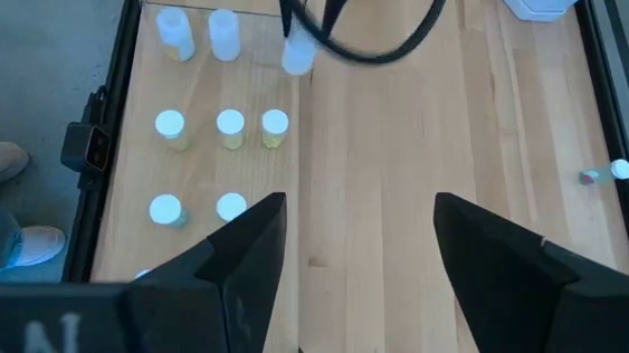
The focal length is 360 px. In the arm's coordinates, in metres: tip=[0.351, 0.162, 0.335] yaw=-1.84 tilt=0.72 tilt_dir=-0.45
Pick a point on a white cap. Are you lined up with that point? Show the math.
White cap: pixel (231, 207)
Going straight down, the gripper lands at: (282, 263)
Offset right in the image ≈ -0.056 m
Offset up in the image ≈ 0.044 m
Image right, in the arm's axes = (cos(yaw), sin(yaw)) = (cos(-1.84), sin(-1.84)) = (-0.266, -0.964)
Image up, in the arm's axes = (-sin(yaw), cos(yaw)) = (0.964, -0.266)
Move = offset right · image right + offset up · image up = -0.056 · (-0.266, -0.964) + 0.044 · (0.964, -0.266) = (0.057, 0.042) m
Goal = tip + move = (0.351, 0.162) + (0.057, 0.042) = (0.408, 0.204) m
Distance to move = √(0.057² + 0.042²) = 0.071 m
Lined up (within 0.02 m)? 0.071 ≥ 0.02, so no
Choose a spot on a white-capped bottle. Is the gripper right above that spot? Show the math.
White-capped bottle: pixel (225, 36)
Going straight down, the gripper lands at: (282, 263)
Offset right in the image ≈ -0.080 m
Offset up in the image ≈ 0.234 m
Image right, in the arm's axes = (cos(yaw), sin(yaw)) = (cos(-1.84), sin(-1.84)) = (-0.266, -0.964)
Image up, in the arm's axes = (-sin(yaw), cos(yaw)) = (0.964, -0.266)
Move = offset right · image right + offset up · image up = -0.080 · (-0.266, -0.964) + 0.234 · (0.964, -0.266) = (0.247, 0.015) m
Goal = tip + move = (0.351, 0.162) + (0.247, 0.015) = (0.598, 0.177) m
Distance to move = √(0.247² + 0.015²) = 0.247 m
Lined up (within 0.02 m)? 0.247 ≥ 0.02, so no
